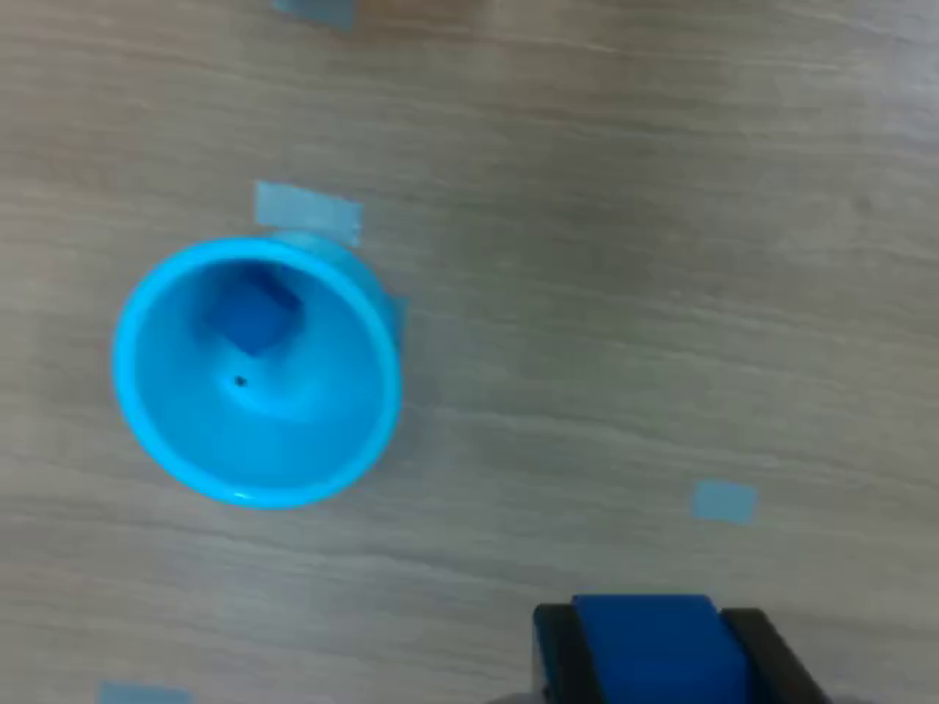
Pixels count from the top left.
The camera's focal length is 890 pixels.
What gripper opening do I need for the light blue cup?
100 mm or so.
